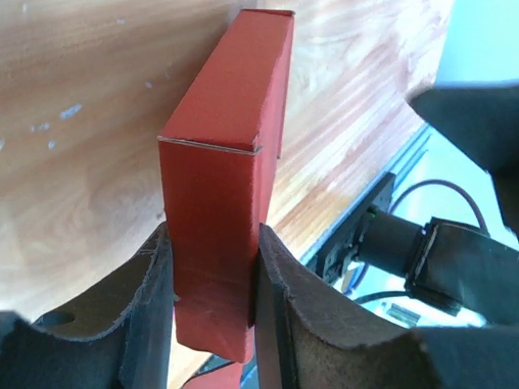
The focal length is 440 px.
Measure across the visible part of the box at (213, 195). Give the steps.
Real size ~ 12.5 cm
Opposite edges: (197, 348), (233, 22)
Size in pixels = sqrt((233 - 197)**2 + (348 - 22)**2) = 328 px
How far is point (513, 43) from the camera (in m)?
0.59
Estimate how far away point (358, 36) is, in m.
0.34
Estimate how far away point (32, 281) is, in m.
0.17
